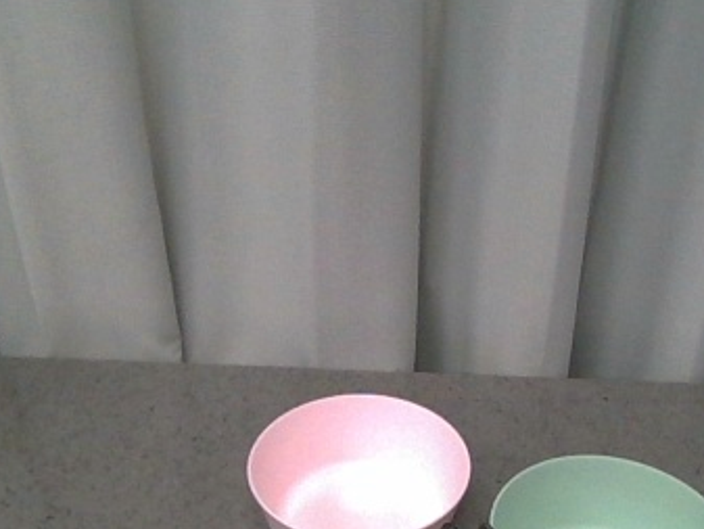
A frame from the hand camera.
(1) How far is the surface at x=124, y=283 to the surface at x=387, y=32?
Solution: That's roughly 250 mm.
(2) How far is the surface at x=270, y=164 to the surface at x=272, y=36?
Solution: That's roughly 79 mm.
(3) How far is the surface at x=220, y=433 to the surface at x=28, y=484?
Solution: That's roughly 121 mm.
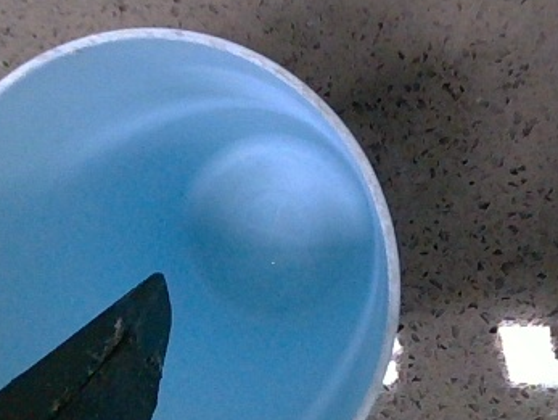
(4) How far is the surface at x=553, y=36 to the surface at x=528, y=169?
Solution: That's roughly 37 mm.
(5) How far is the surface at x=451, y=314 to the surface at x=332, y=63?
Solution: That's roughly 75 mm.
(6) How far is the surface at x=439, y=300 to the surface at x=340, y=34?
Solution: That's roughly 77 mm.
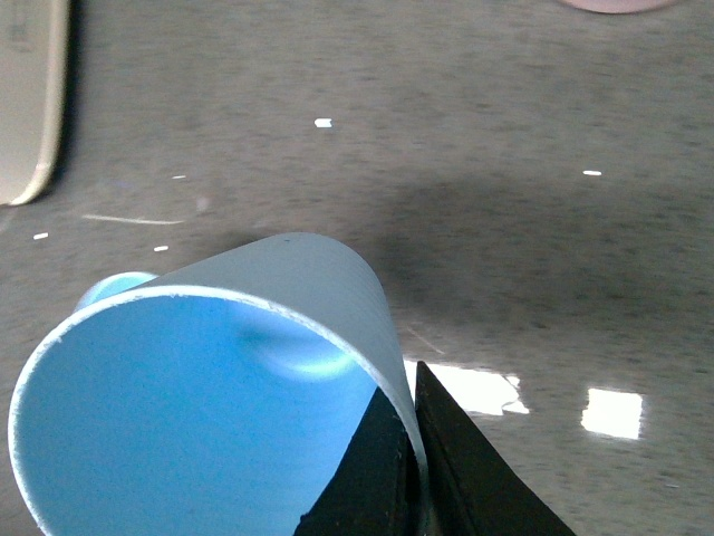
(7) How far is the surface at x=201, y=424 to the surface at x=565, y=45?
Solution: That's roughly 227 mm.
(8) How far is the surface at x=621, y=87 to the surface at x=691, y=365?
Solution: That's roughly 129 mm.
(9) How far is the surface at x=581, y=265 to the surface at x=95, y=465?
Solution: That's roughly 203 mm.
